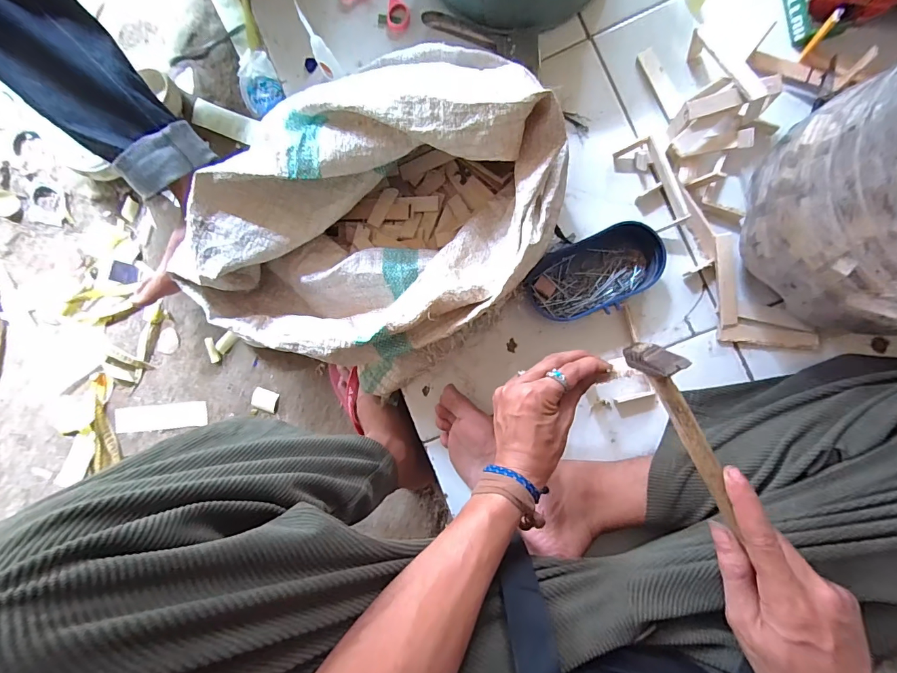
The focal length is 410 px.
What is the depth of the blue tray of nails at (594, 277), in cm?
49.8
